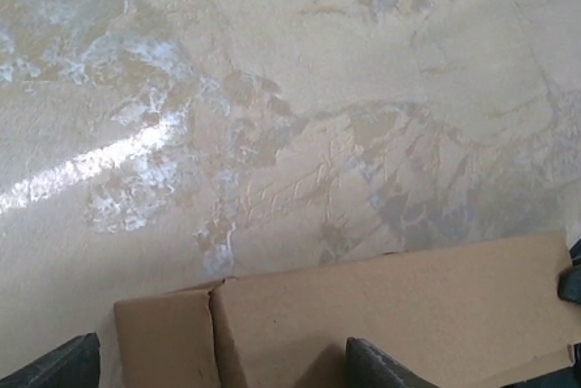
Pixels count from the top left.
Along the approach vector, what's the offset from the TCP to the box at 371,325?
13 millimetres
Looking at the image, is the box at 371,325 situated on the gripper's left or right?
right
